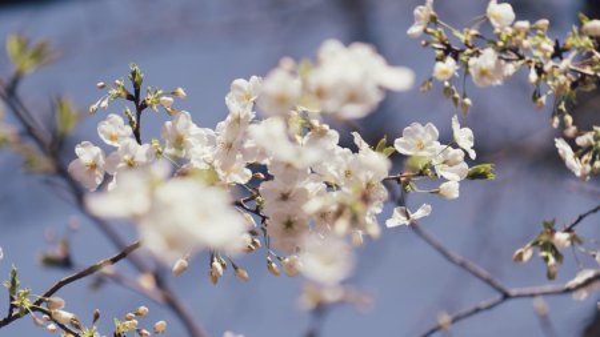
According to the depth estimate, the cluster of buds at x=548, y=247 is 90 cm from the camera.
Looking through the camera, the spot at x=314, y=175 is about 88 cm away.
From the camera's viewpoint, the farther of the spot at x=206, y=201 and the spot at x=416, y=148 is the spot at x=416, y=148.
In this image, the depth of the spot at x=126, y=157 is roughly 92 cm.
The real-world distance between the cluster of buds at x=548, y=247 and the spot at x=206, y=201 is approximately 33 cm.
